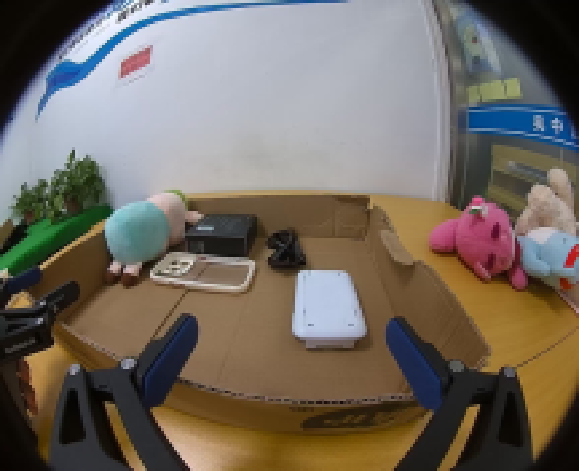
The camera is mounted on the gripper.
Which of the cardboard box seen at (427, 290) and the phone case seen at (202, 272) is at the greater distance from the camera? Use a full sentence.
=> Of the cardboard box seen at (427, 290) and the phone case seen at (202, 272), the camera is farther from the phone case.
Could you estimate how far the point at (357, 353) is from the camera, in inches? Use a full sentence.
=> The distance between the lens and the point at (357, 353) is 7.1in.
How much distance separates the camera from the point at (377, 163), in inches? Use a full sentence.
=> From where the picture was taken, the point at (377, 163) is about 30.9in away.
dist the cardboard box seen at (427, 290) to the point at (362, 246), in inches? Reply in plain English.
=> Straight-line distance, the cardboard box seen at (427, 290) to the point at (362, 246): 8.6in.
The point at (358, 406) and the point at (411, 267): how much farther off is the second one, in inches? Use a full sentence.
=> The depth gap between the point at (358, 406) and the farther point at (411, 267) is 4.7in.
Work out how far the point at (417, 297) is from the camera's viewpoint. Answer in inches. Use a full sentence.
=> Looking through the camera, the point at (417, 297) is about 7.0in away.
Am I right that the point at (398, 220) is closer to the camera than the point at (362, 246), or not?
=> No.
